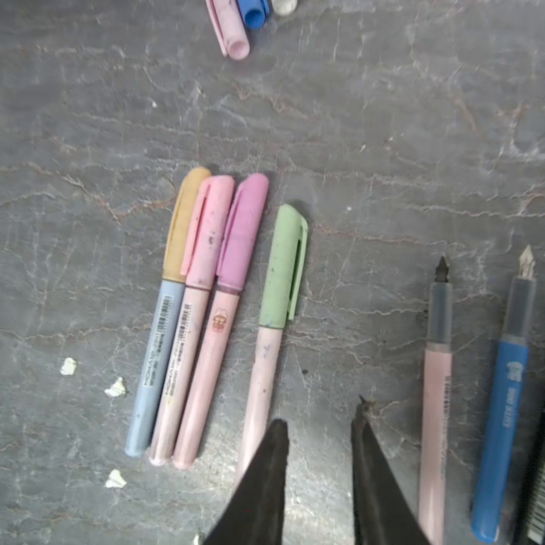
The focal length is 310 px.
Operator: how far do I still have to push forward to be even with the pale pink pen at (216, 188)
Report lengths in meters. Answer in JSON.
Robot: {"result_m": 0.100}
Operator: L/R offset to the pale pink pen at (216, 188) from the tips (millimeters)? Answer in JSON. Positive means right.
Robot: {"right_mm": -53}
